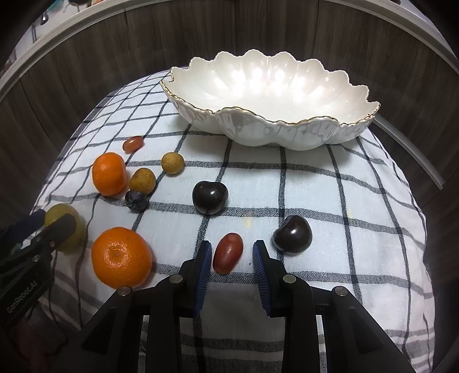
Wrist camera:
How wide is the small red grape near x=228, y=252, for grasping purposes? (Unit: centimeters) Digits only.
1.8

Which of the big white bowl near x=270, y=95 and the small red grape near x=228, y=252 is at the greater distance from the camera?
big white bowl

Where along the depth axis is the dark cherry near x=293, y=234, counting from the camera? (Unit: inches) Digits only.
4.4

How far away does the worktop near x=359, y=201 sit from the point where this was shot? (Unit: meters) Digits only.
0.142

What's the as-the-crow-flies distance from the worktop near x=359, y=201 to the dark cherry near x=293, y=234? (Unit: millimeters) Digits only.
92

